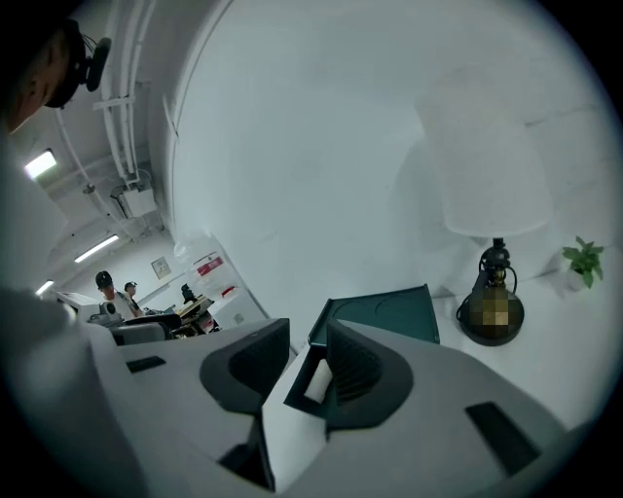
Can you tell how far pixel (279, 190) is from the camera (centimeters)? around 43.4 cm
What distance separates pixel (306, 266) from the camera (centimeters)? around 51.4 cm
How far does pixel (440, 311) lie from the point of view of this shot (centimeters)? around 24.9 cm
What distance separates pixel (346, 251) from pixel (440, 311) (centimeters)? around 27.9 cm
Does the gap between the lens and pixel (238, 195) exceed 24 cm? yes
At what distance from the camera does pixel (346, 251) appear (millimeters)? around 393 mm
